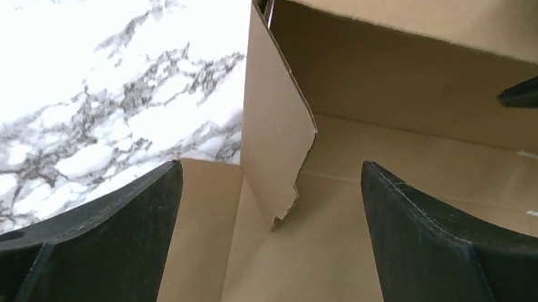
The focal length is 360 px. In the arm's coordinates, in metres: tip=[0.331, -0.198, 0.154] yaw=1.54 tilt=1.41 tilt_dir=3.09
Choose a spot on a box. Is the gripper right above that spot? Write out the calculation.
Box: pixel (392, 5)
Going straight down, the gripper lands at: (251, 242)
Gap right in the image ≈ 0.044 m
Gap up in the image ≈ 0.057 m
Image right, in the arm's axes = (cos(yaw), sin(yaw)) = (cos(1.54), sin(1.54)) = (0.031, 1.000)
Image up, in the arm's axes = (-sin(yaw), cos(yaw)) = (-1.000, 0.031)
Move = gap right * image right + gap up * image up = 0.044 * (0.031, 1.000) + 0.057 * (-1.000, 0.031) = (-0.056, 0.046) m
Target = tip + move = (0.331, -0.198) + (-0.056, 0.046) = (0.275, -0.152) m
Length of the move = sqrt((-0.056)^2 + 0.046^2) = 0.072 m
Lined up (within 0.02 m)? 0.072 >= 0.02, so no
